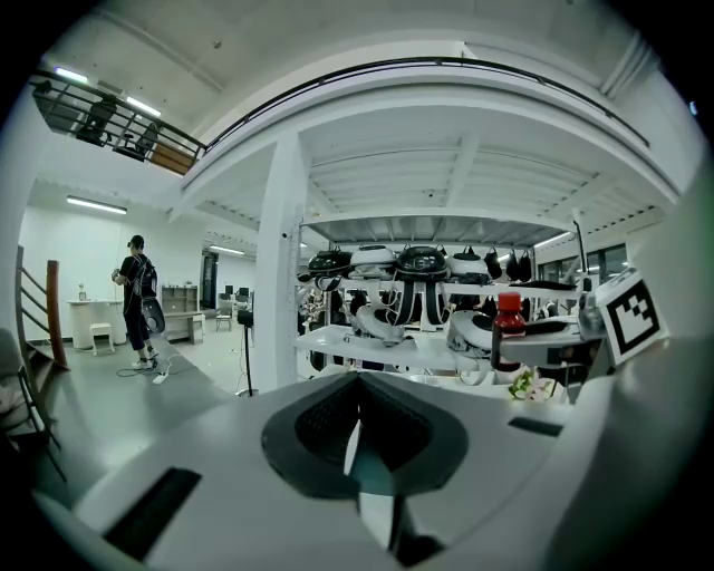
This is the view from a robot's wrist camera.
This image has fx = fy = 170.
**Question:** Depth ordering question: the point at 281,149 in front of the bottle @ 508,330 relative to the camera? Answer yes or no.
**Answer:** No

